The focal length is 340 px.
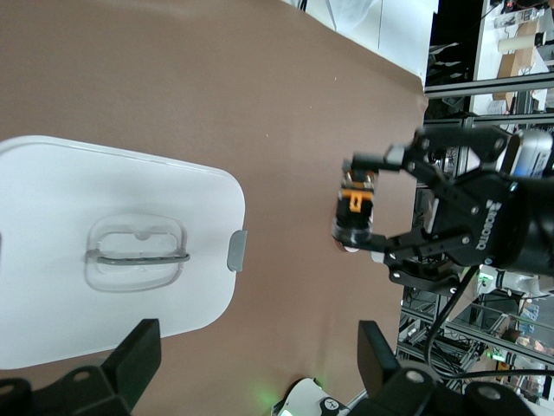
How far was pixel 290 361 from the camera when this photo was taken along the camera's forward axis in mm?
903

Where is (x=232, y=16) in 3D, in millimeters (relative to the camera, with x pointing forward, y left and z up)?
(623, 89, 366)

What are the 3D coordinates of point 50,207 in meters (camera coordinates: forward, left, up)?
(0.333, 0.229, 0.004)

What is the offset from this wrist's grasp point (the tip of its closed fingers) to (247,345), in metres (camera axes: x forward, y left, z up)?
(0.612, 0.065, -0.248)

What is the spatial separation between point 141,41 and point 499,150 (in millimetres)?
512

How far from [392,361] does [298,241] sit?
29.02 inches

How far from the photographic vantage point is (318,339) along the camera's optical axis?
3.230 ft

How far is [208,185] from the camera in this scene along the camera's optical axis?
46.3cm

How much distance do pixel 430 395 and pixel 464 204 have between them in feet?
0.653

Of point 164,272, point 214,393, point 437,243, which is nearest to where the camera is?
point 437,243

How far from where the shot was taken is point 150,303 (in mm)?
425

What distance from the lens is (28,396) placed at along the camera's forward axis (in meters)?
0.099

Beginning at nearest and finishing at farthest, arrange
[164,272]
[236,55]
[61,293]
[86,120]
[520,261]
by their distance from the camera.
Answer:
[520,261], [61,293], [164,272], [86,120], [236,55]

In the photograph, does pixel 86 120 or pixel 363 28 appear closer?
pixel 86 120

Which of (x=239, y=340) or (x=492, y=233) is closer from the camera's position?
(x=492, y=233)

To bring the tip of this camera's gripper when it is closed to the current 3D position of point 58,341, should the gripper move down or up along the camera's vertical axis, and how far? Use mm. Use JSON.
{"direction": "down", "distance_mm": 76}

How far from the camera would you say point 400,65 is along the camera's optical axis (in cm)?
108.7

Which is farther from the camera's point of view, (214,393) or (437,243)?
(214,393)

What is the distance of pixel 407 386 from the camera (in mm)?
101

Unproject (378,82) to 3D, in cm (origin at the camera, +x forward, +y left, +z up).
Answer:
(101.7, -30.1, 39.2)

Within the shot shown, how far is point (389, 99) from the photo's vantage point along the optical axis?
107.8 centimetres

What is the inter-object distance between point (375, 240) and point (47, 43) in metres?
0.477

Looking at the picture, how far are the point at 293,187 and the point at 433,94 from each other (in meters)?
0.765

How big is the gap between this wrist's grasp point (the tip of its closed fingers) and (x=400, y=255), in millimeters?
178

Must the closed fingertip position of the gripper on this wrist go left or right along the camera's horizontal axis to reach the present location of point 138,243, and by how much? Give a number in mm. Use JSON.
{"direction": "left", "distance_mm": 160}

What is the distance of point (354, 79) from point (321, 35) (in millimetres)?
171

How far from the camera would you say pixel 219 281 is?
49.9 cm
